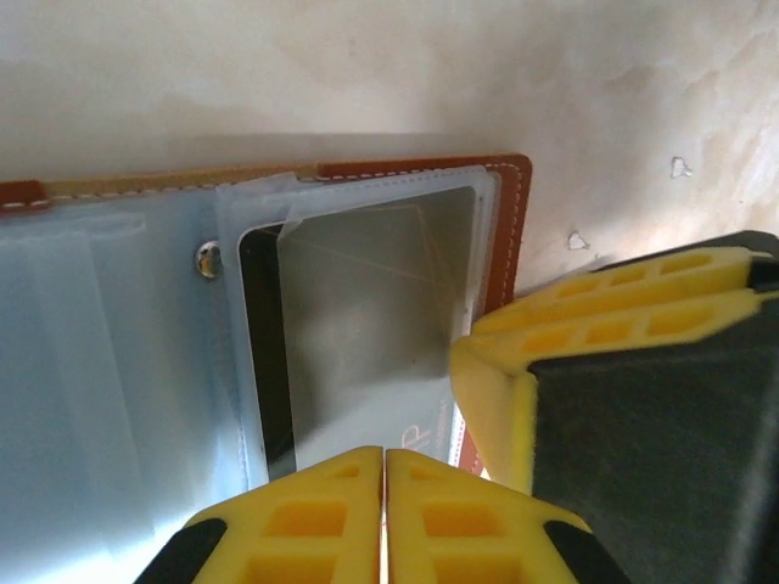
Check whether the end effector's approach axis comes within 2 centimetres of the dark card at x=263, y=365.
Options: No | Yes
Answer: No
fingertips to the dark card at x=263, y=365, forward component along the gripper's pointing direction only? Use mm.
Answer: 6 millimetres
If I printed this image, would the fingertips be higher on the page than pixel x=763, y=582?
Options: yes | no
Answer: yes
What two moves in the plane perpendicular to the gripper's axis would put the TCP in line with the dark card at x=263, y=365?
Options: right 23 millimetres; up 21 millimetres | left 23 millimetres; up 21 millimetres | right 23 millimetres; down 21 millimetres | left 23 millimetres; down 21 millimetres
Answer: left 23 millimetres; up 21 millimetres
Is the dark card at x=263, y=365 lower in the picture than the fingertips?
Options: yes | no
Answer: no
